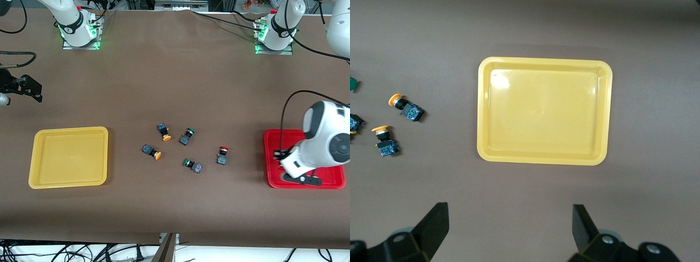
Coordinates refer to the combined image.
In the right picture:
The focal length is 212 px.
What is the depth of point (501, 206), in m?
0.588
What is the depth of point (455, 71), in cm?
55.8
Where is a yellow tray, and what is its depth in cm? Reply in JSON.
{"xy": [543, 109], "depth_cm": 56.3}
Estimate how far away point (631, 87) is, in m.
0.553
